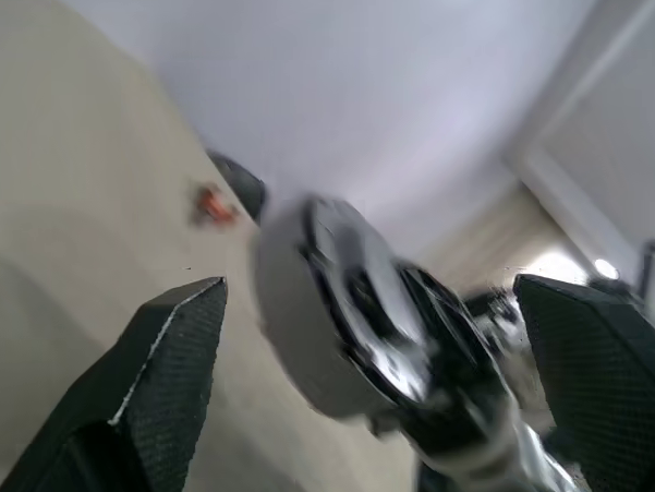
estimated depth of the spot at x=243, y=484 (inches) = 10
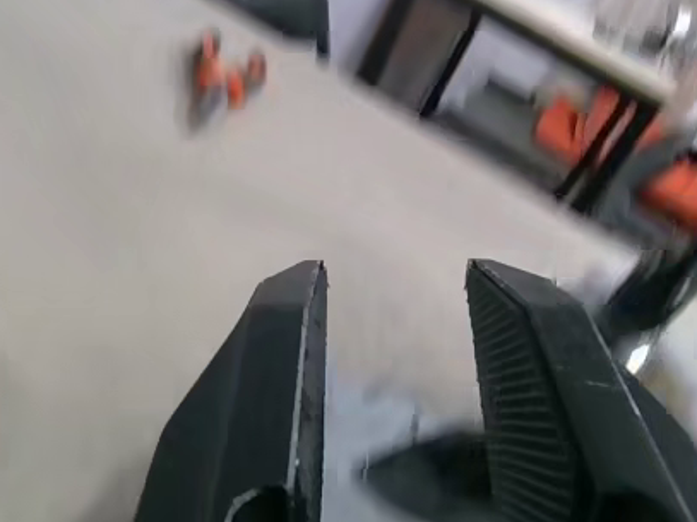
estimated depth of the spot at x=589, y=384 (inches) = 3
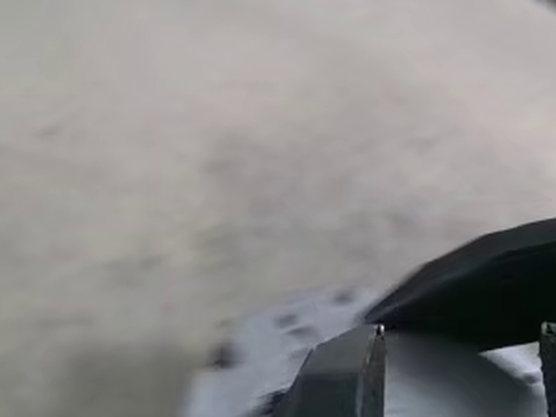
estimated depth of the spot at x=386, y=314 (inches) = 5
